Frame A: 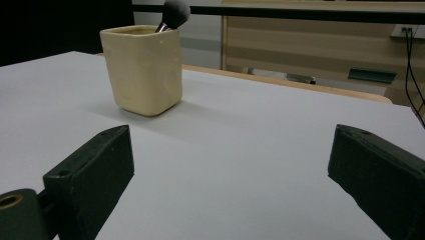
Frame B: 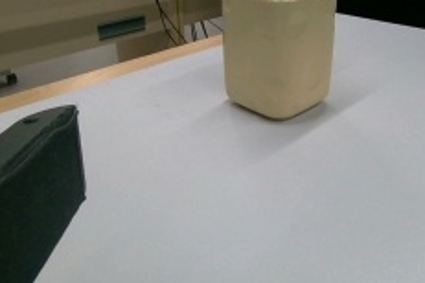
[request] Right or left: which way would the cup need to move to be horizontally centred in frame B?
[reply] Left
